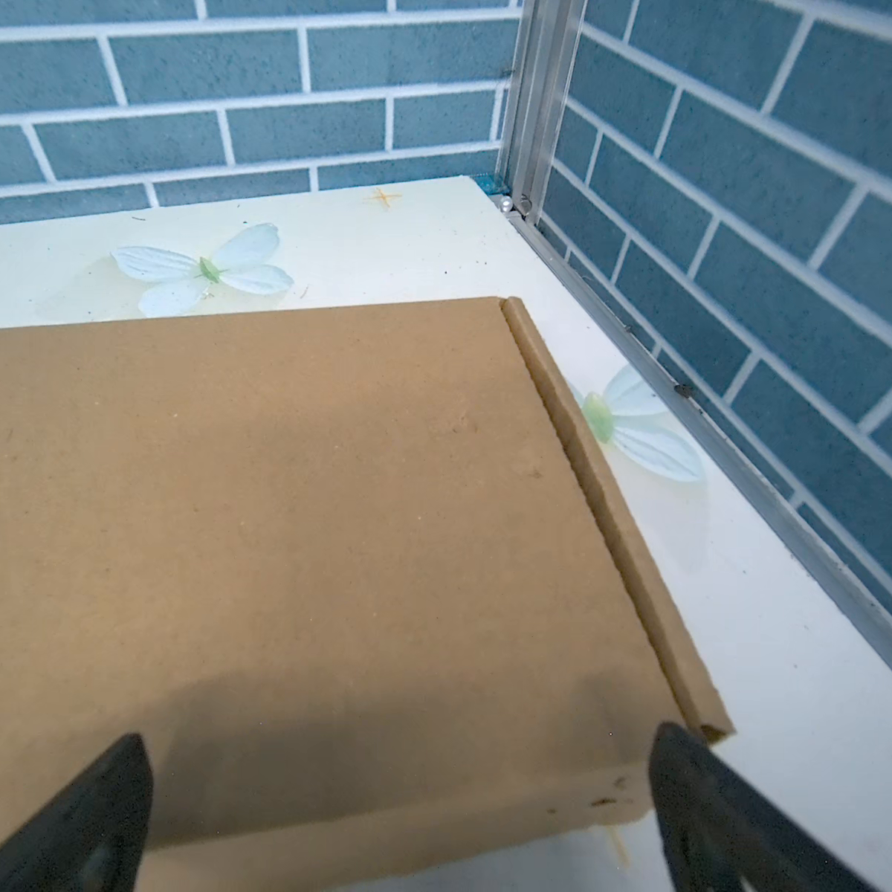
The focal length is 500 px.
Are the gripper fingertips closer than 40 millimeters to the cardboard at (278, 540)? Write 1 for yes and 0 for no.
0
